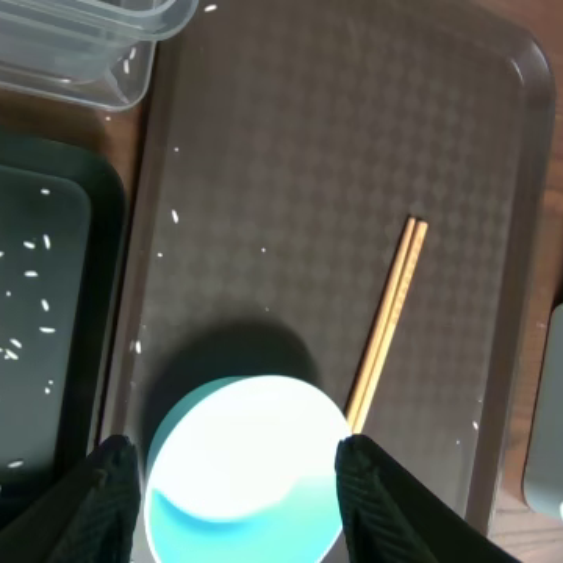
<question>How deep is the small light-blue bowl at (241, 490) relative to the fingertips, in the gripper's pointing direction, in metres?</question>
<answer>0.148 m</answer>
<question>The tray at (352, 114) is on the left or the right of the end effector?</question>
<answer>Right</answer>
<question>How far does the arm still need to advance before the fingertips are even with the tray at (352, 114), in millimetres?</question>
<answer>266 mm</answer>
